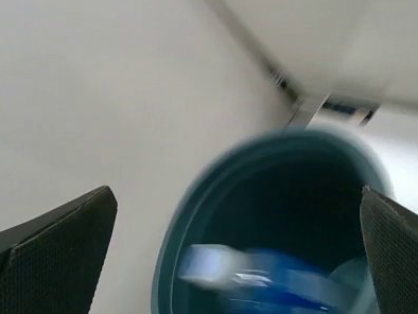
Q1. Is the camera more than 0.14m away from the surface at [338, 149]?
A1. Yes.

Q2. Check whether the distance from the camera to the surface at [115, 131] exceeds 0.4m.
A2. Yes.

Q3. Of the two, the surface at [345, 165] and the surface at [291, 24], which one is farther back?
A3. The surface at [291, 24].

